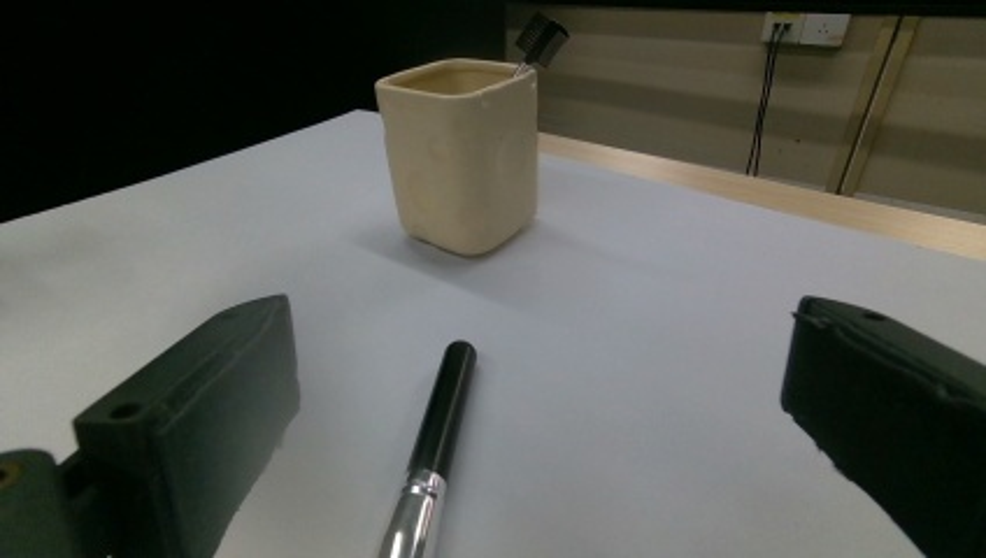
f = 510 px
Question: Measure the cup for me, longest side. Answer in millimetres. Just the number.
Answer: 135

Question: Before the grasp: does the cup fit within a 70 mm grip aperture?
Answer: Nope.

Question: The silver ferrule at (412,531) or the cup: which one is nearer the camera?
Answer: silver ferrule

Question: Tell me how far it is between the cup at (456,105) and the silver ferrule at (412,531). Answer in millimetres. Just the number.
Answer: 208

